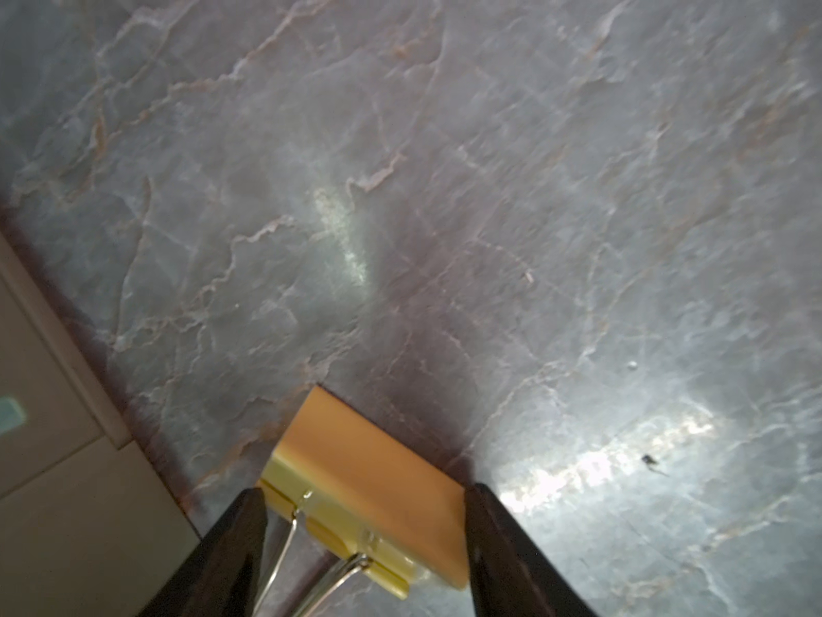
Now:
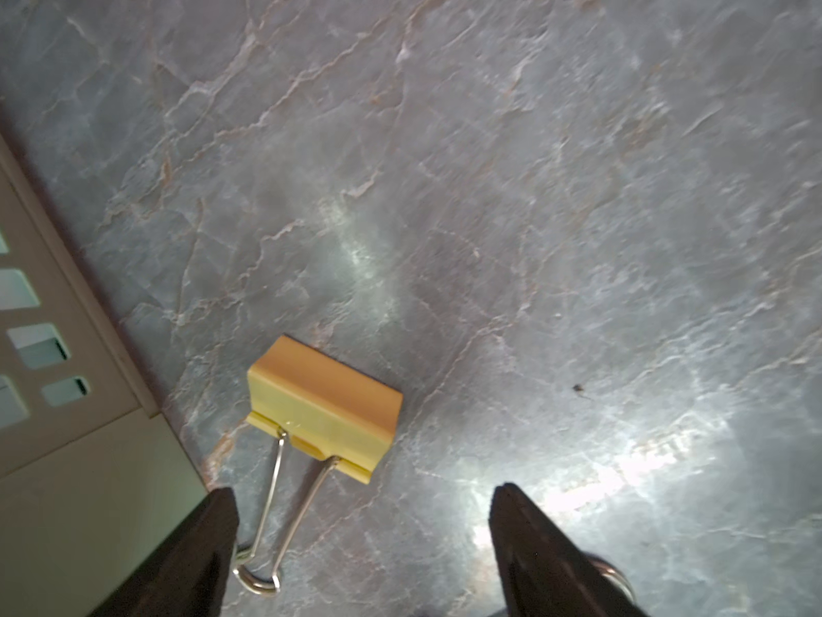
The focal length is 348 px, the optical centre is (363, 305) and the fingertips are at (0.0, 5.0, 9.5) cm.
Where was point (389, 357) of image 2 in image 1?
[403, 407]
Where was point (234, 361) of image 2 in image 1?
[194, 402]
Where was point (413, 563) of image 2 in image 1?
out of view
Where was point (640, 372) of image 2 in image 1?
[731, 443]
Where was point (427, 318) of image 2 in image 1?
[457, 359]
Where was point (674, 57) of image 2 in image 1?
out of view
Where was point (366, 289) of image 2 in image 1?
[376, 317]
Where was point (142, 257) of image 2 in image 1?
[65, 256]
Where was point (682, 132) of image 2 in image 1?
out of view
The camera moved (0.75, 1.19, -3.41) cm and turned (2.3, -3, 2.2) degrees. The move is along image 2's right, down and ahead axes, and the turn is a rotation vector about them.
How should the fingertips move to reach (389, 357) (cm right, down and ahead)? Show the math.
Same point in image 1: (403, 407)
Lens distortion: small
Corrected for the turn = (403, 407) rotated by (-2.3, 3, -2.2) degrees = (426, 421)
Parallax in y = 421 - 357 = 64 px
Pixels from centre = 421 - 305 = 116 px
Depth = (focal length * move down - pixels from centre * move ahead) / parallax = (348 * 1.19 - 116 * (-3.41)) / 64 = (414.12 - (-395.56)) / 64 = 809.68 / 64 = 12.7 cm
Right of the camera = (x - centre x) * depth / focal length = (389 - 363) * 12.7 / 348 = 0.9 cm
Down from the camera = (y - centre y) * depth / focal length = (357 - 305) * 12.7 / 348 = 1.9 cm
From the fingertips = (right, down, depth) - fingertips = (0.9, 1.9, 12.7) - (0.0, 5.0, 9.5) = (0.9, -3.1, 3.2) cm
If I closed now, would that point be between the fingertips? no
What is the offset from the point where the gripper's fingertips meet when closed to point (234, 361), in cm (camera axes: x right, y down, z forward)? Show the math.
Same point in image 1: (194, 402)
Lens distortion: small
Corrected for the turn = (194, 402) rotated by (-2.3, 3, -2.2) degrees = (218, 421)
Parallax in y = 421 - 361 = 60 px
Pixels from centre = 421 - 305 = 116 px
Depth = (focal length * move down - pixels from centre * move ahead) / parallax = (348 * 1.19 - 116 * (-3.41)) / 60 = (414.12 - (-395.56)) / 60 = 809.68 / 60 = 13.5 cm
Right of the camera: about -5.0 cm
Down from the camera: about 2.0 cm
From the fingertips = (right, down, depth) - fingertips = (-5.0, 2.0, 13.5) - (0.0, 5.0, 9.5) = (-5.0, -3.0, 4.0) cm
If I closed now, would that point be between the fingertips? no
